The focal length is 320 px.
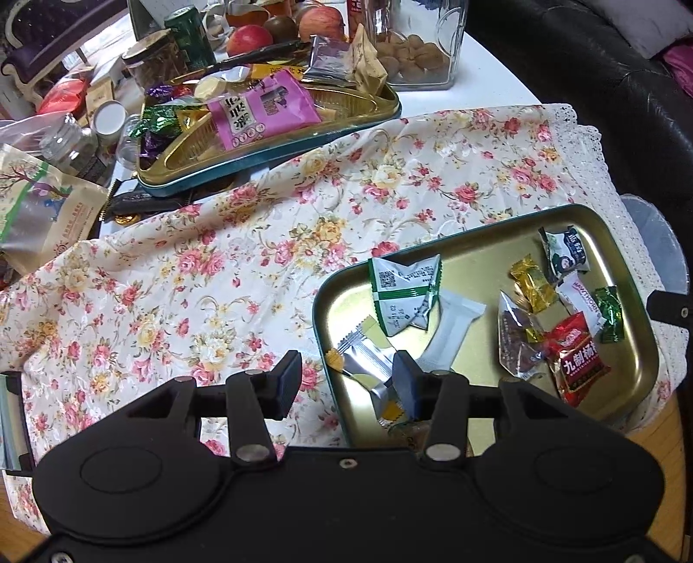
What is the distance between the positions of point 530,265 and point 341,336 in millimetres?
181

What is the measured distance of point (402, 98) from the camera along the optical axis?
0.37 m

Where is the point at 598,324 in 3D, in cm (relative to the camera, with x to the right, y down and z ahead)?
(23.7, 4.0, 23.8)

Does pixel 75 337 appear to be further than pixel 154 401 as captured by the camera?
Yes

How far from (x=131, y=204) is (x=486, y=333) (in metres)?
0.39

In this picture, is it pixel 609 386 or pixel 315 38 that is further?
pixel 315 38

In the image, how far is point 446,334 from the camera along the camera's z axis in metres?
0.24

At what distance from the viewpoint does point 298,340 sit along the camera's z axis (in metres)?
0.27

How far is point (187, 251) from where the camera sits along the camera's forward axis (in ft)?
1.00

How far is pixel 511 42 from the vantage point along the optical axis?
0.65 metres

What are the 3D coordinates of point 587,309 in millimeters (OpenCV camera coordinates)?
(222, 25, 242)

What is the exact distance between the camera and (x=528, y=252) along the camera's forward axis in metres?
0.28

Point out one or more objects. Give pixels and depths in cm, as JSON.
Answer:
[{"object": "red packet", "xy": [578, 357], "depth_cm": 21.2}, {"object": "gold tin tray", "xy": [476, 256], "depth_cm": 28.1}, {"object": "green-and-white pouch", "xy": [403, 294], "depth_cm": 24.2}, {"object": "pink packet", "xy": [260, 108], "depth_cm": 28.7}, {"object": "green candy", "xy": [608, 313], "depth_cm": 24.0}]

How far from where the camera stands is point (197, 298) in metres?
0.28

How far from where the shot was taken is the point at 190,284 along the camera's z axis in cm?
29.0

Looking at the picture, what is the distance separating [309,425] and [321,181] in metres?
0.23

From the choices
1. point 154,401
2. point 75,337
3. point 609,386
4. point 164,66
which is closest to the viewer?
point 154,401

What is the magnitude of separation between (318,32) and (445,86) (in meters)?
0.21
